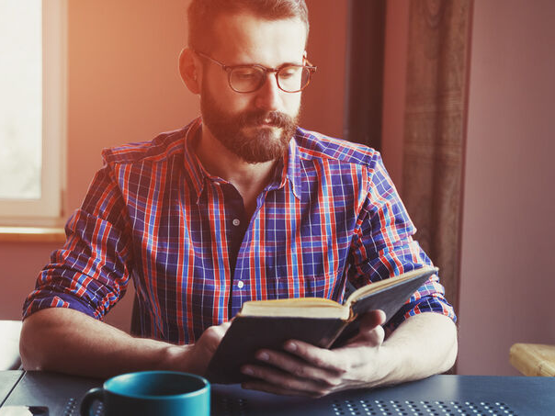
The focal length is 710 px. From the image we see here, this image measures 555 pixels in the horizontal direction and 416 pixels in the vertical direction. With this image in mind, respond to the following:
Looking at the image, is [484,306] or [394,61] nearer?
[484,306]

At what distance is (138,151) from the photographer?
5.05 feet

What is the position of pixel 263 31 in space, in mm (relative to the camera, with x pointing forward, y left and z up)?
(1395, 28, 345)

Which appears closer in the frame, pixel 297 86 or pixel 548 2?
pixel 297 86

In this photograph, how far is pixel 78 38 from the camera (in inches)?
125

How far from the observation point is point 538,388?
3.43 ft

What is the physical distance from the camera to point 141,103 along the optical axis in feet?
10.5

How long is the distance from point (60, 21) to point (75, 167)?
0.68 metres

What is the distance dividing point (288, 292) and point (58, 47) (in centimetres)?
227

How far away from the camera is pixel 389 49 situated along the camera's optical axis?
8.76ft

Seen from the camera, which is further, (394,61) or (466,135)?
(394,61)

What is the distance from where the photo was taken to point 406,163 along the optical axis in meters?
2.37

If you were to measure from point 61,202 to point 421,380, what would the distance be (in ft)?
8.55

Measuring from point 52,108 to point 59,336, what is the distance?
233 cm

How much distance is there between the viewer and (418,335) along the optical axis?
121 centimetres

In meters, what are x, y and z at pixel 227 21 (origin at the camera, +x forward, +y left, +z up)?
(1.42, 0.10, 0.37)

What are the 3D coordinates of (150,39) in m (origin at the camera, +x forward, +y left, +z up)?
(3.20, 0.57, 0.76)

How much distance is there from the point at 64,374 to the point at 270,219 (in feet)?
1.79

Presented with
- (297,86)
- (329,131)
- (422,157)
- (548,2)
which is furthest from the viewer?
(329,131)

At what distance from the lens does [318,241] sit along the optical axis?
4.80 feet

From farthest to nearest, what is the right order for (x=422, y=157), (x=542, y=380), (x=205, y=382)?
(x=422, y=157)
(x=542, y=380)
(x=205, y=382)

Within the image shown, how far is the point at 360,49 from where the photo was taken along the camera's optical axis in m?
2.73

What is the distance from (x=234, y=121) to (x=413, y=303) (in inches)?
19.3
